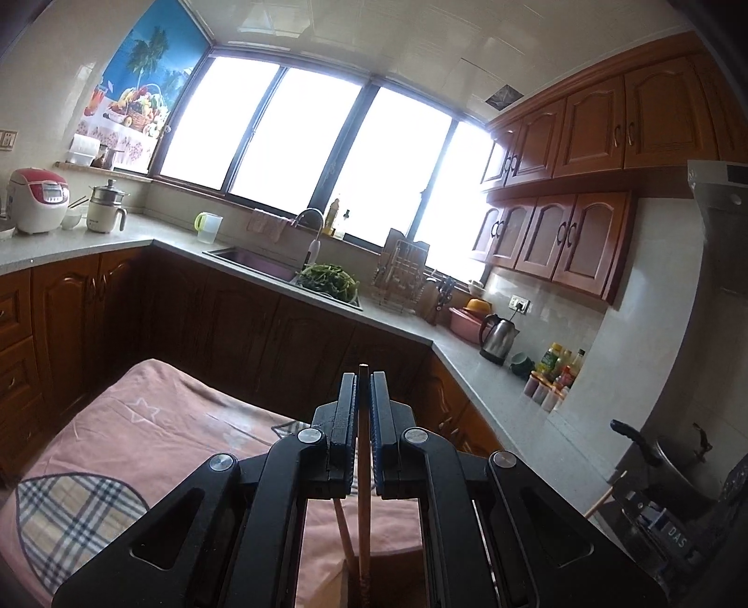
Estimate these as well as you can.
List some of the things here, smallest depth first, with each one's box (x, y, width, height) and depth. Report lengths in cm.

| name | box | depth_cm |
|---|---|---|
| seasoning bottle | [541, 388, 18, 25] | 88.0 |
| seasoning bottle | [532, 378, 17, 27] | 93.8 |
| seasoning bottle | [524, 371, 15, 27] | 99.3 |
| seasoning bottle | [536, 342, 26, 36] | 110.8 |
| silver electric kettle | [479, 314, 40, 52] | 134.7 |
| plastic measuring cup | [194, 212, 29, 32] | 138.7 |
| green leafy vegetable | [297, 264, 62, 39] | 143.2 |
| pink plastic basin | [450, 308, 31, 37] | 158.5 |
| yellow bowl | [465, 298, 27, 19] | 165.0 |
| seasoning bottle | [323, 198, 16, 38] | 167.3 |

